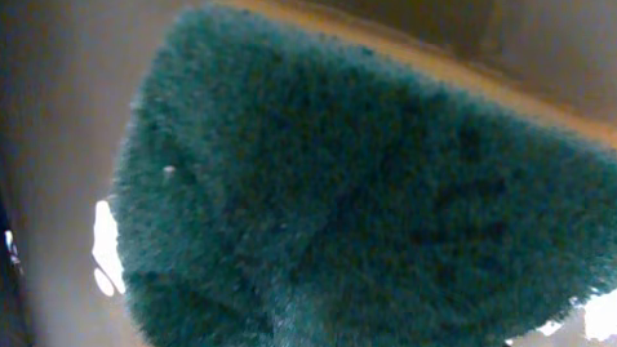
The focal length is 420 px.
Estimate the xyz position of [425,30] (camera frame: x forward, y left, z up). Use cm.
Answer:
(6.9, -1.9, 2.3)

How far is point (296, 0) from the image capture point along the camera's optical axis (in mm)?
71

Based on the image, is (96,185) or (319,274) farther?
(96,185)

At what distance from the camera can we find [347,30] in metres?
0.070

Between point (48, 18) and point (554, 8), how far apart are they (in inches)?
3.40

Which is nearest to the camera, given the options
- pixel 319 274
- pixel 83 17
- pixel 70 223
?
pixel 319 274

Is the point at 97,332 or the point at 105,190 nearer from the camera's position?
the point at 105,190

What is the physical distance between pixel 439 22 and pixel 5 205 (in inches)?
3.97

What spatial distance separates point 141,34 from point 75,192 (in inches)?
1.58

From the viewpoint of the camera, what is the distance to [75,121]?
0.288 feet

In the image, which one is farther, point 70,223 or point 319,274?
point 70,223

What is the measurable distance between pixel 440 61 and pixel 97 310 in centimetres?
10.3

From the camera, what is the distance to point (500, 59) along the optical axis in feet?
0.223

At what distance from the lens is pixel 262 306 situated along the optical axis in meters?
0.060

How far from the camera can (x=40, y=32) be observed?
0.081m

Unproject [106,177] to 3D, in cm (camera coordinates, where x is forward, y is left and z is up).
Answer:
(9.2, 4.3, -0.1)

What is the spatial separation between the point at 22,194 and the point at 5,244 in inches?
0.58

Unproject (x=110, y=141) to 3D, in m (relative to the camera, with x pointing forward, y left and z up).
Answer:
(0.088, 0.040, 0.006)

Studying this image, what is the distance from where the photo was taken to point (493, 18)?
0.066 meters

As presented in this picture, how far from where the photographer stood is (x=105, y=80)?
83 mm

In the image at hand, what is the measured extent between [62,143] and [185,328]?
2.06 inches

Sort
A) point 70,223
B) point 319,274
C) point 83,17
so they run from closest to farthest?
1. point 319,274
2. point 83,17
3. point 70,223

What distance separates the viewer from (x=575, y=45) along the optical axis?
0.064 m
